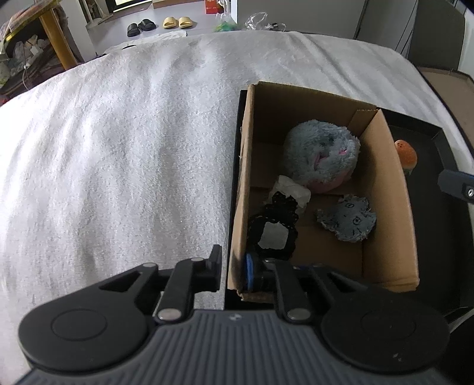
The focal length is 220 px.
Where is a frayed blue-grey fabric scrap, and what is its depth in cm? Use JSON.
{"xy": [347, 220], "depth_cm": 19.4}
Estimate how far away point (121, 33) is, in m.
1.324
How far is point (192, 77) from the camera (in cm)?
34.4
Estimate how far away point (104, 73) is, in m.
0.375
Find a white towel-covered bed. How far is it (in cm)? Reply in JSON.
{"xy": [118, 154], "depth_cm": 27.3}
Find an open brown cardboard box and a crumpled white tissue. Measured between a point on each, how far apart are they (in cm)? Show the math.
Open brown cardboard box: pixel (385, 189), depth: about 17.4 cm
Crumpled white tissue: pixel (291, 189), depth: about 19.6 cm
Difference across the image: about 9.1 cm
Depth difference = 19.6 - 17.4 = 2.2 cm
Straight-line distance = sqrt(difference across the image^2 + depth difference^2) = sqrt(9.1^2 + 2.2^2) = 9.4 cm
